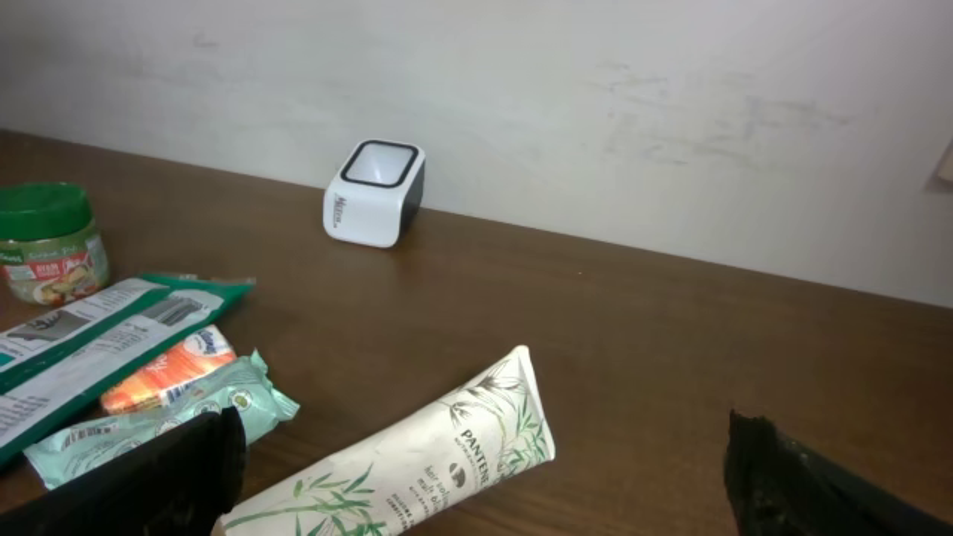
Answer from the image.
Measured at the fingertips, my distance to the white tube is one hundred seventy-five millimetres.
